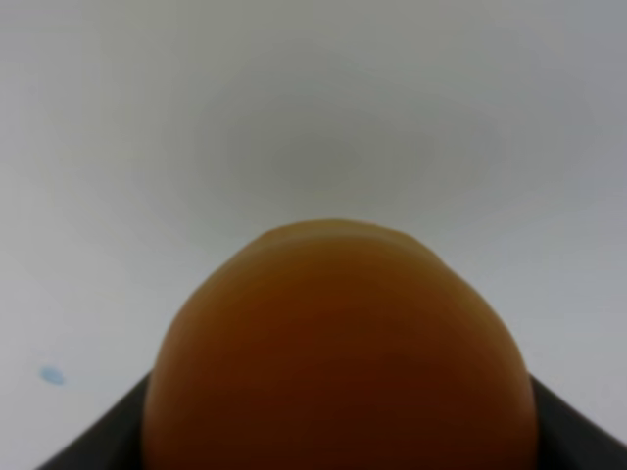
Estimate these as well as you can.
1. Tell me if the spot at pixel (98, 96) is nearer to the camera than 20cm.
yes
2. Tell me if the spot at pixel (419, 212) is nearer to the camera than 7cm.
no
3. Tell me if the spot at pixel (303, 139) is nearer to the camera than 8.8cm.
no
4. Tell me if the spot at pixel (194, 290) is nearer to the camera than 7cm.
no
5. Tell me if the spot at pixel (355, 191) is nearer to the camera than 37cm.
yes
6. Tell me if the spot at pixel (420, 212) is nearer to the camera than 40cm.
yes
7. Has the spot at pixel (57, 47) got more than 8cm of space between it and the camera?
yes
